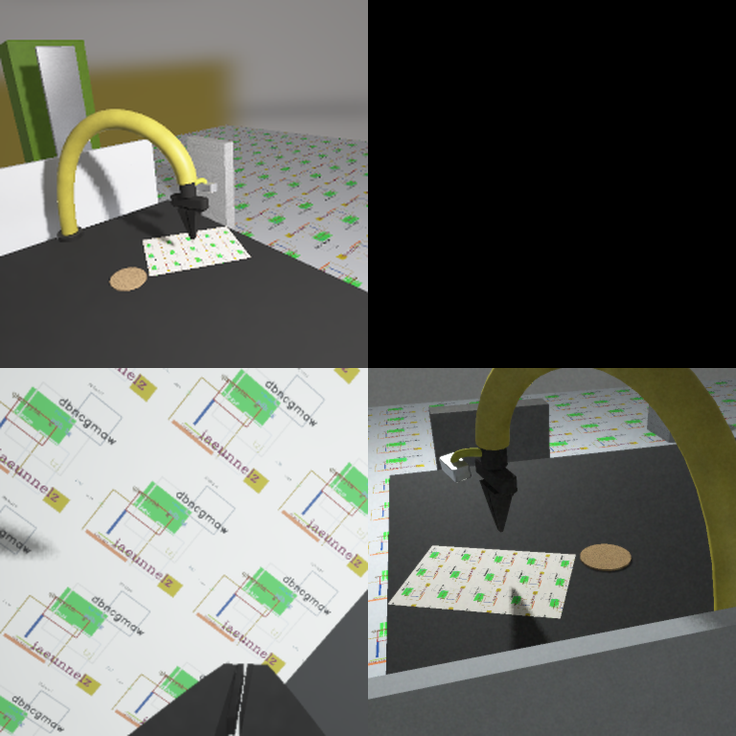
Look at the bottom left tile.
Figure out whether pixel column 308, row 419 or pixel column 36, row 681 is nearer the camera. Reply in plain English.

Looks like pixel column 308, row 419.

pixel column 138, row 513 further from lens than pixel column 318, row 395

yes

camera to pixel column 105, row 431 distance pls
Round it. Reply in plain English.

Depth: 8 inches.

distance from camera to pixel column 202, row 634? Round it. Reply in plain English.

8 inches, roughly.

